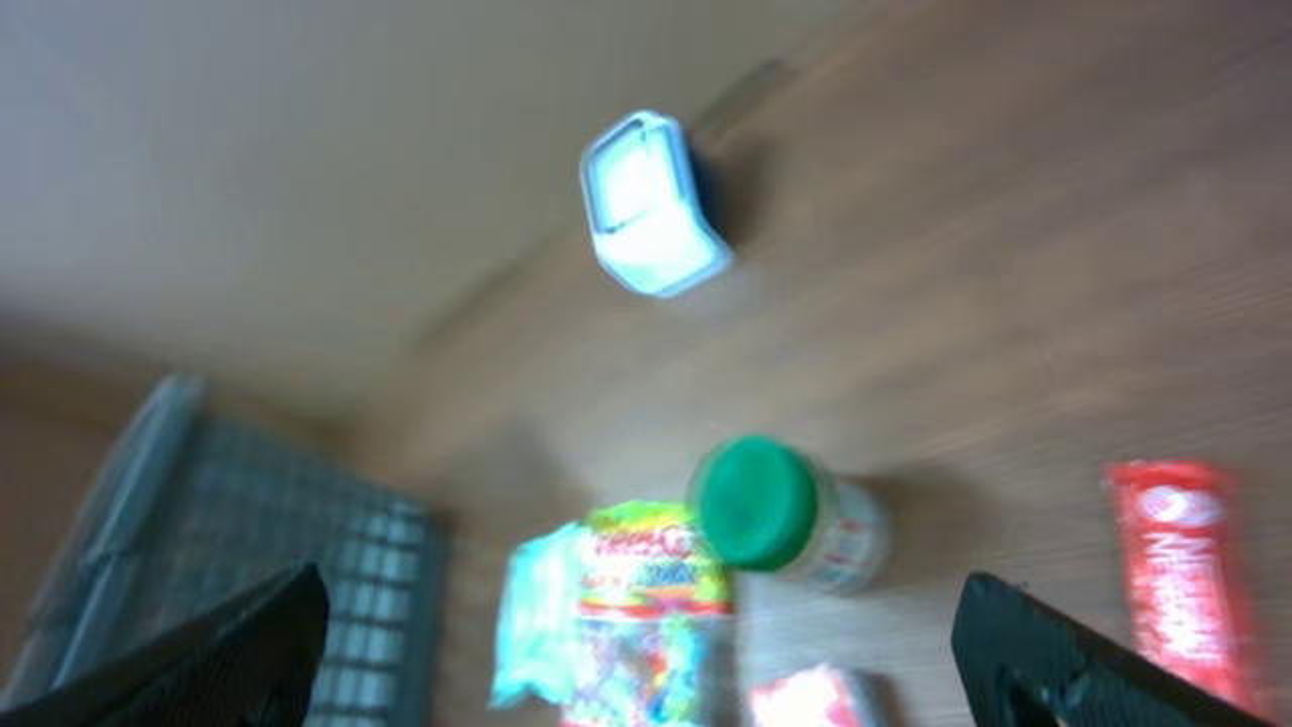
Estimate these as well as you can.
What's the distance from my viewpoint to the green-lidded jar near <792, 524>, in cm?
It's about 29.7cm away.
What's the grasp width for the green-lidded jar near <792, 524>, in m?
Approximately 0.056m.
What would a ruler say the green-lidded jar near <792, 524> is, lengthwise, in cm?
Estimated 10.7cm.
